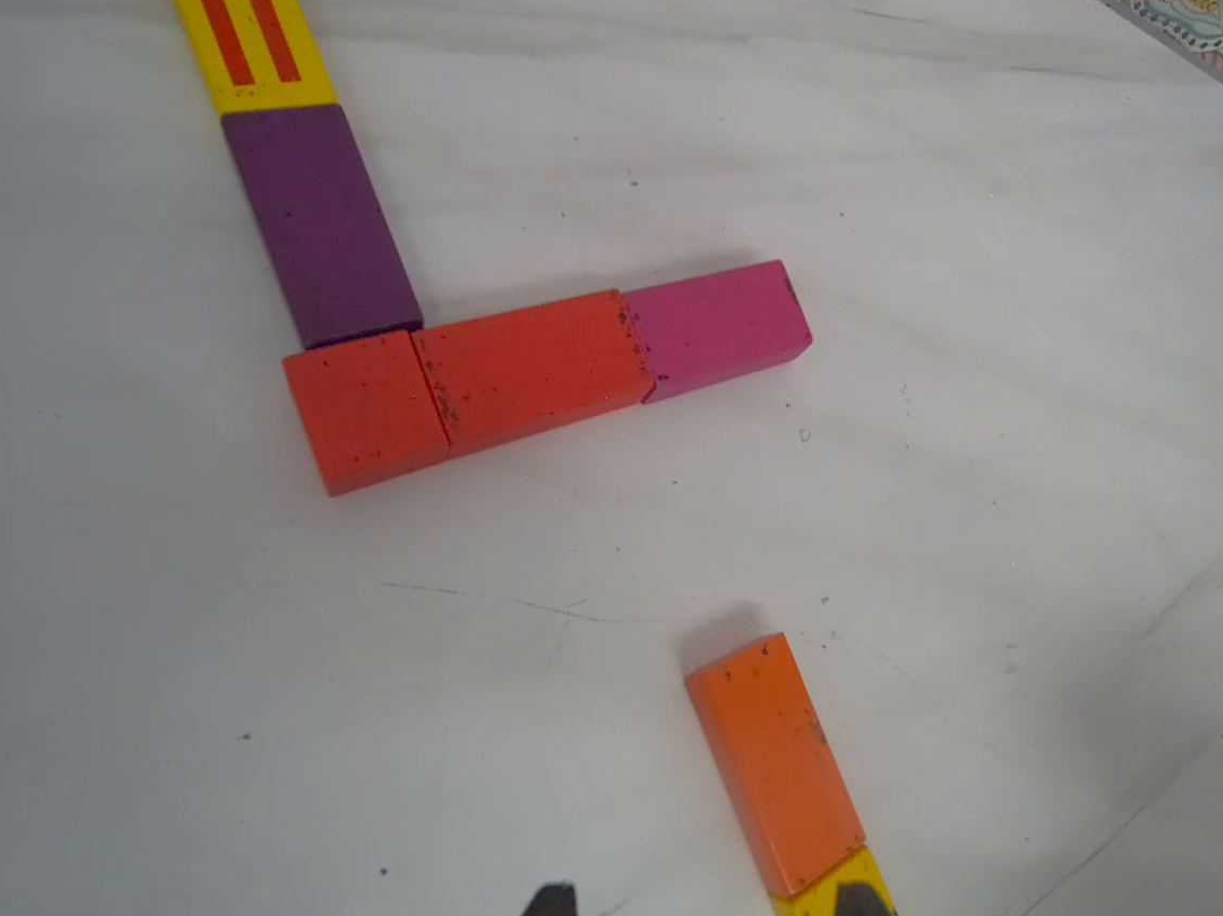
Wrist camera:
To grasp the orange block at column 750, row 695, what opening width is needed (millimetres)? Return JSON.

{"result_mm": 31}

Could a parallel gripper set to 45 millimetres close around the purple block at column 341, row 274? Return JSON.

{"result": true}

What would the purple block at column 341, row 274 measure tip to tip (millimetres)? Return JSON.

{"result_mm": 59}

